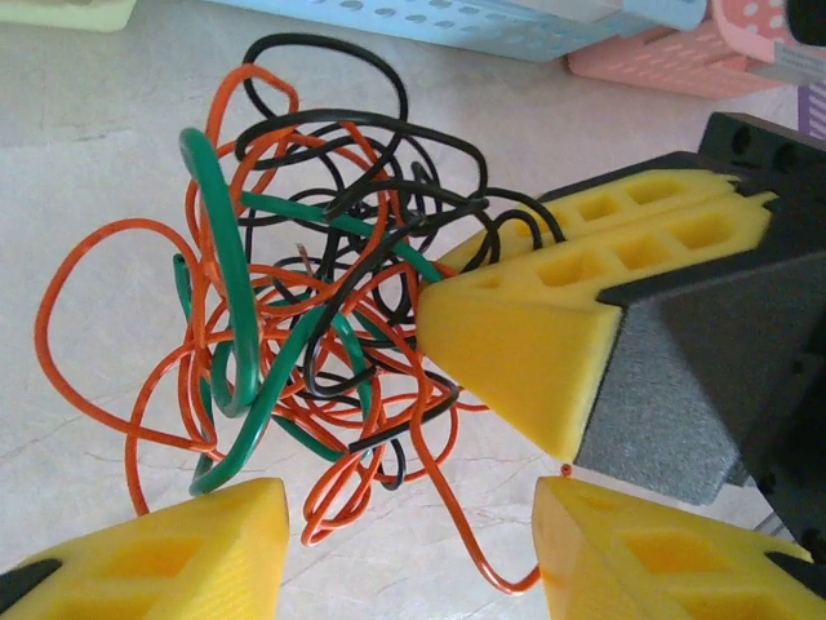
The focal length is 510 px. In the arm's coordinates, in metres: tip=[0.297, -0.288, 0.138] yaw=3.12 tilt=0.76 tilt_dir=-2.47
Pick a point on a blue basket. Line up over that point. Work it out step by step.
Blue basket: pixel (503, 29)
Where the gripper would land: (221, 408)
Gap right in the image: about 0.108 m
Gap up in the image: about 0.156 m
Image right, in the arm's axes = (cos(yaw), sin(yaw)) = (cos(3.12), sin(3.12)) = (-1.000, 0.022)
Image up, in the arm's axes = (-sin(yaw), cos(yaw)) = (-0.022, -1.000)
Move = gap right * image right + gap up * image up = 0.108 * (-1.000, 0.022) + 0.156 * (-0.022, -1.000) = (-0.111, -0.154) m
Target = tip + move = (0.297, -0.288) + (-0.111, -0.154) = (0.186, -0.442) m
Distance to move = sqrt((-0.111)^2 + (-0.154)^2) = 0.190 m
Lined up to begin with (within 0.02 m)? 0.190 >= 0.02, so no
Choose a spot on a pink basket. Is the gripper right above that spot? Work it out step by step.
Pink basket: pixel (701, 61)
Where the gripper would land: (221, 408)
Gap right in the image: about 0.236 m
Gap up in the image: about 0.169 m
Image right, in the arm's axes = (cos(yaw), sin(yaw)) = (cos(3.12), sin(3.12)) = (-1.000, 0.022)
Image up, in the arm's axes = (-sin(yaw), cos(yaw)) = (-0.022, -1.000)
Move = gap right * image right + gap up * image up = 0.236 * (-1.000, 0.022) + 0.169 * (-0.022, -1.000) = (-0.240, -0.164) m
Target = tip + move = (0.297, -0.288) + (-0.240, -0.164) = (0.057, -0.452) m
Distance to move = sqrt((-0.240)^2 + (-0.164)^2) = 0.291 m
Lined up (within 0.02 m)? 0.291 >= 0.02, so no
